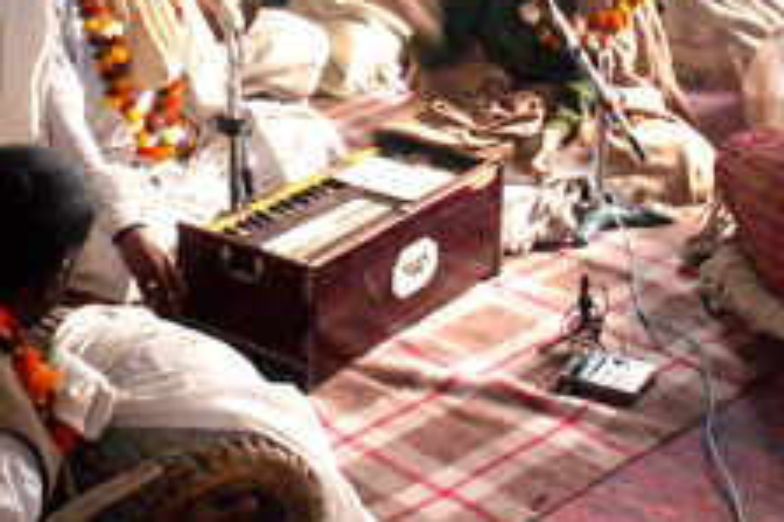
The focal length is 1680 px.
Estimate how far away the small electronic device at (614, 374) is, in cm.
382.8
